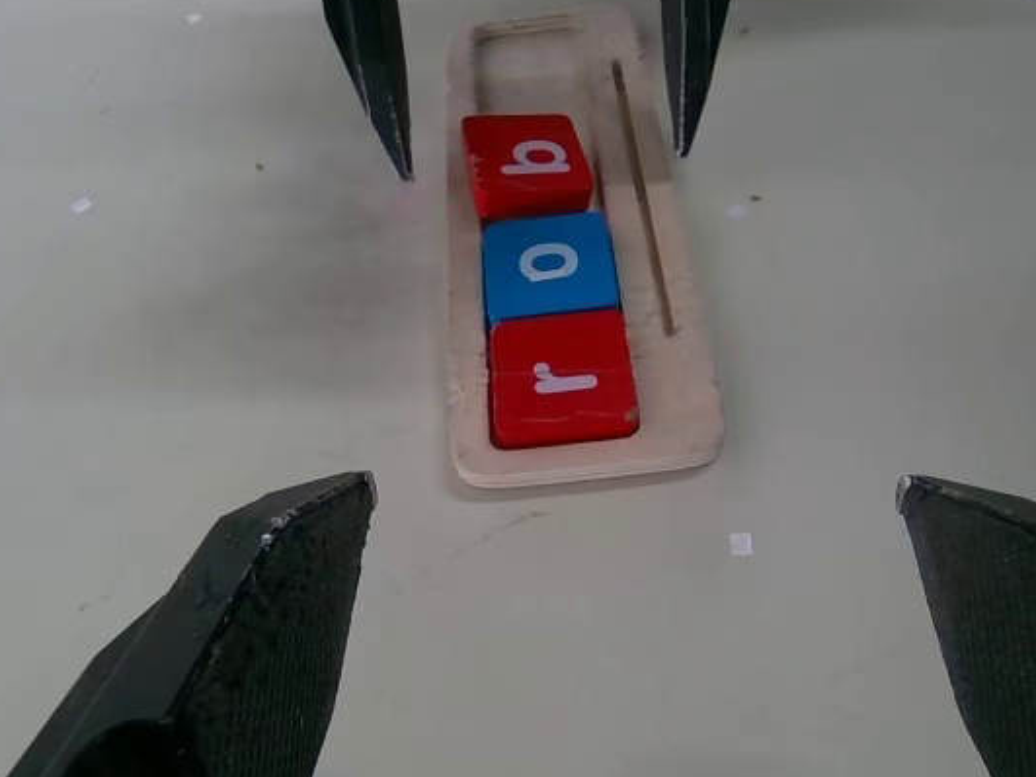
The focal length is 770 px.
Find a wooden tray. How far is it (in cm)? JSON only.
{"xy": [574, 63], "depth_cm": 22.8}
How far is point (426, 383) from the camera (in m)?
0.177
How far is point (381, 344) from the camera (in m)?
0.184
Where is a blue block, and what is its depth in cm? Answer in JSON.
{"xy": [549, 264], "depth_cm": 18.2}
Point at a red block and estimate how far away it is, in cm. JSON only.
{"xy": [525, 157], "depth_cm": 19.7}
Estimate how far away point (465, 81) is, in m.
0.225
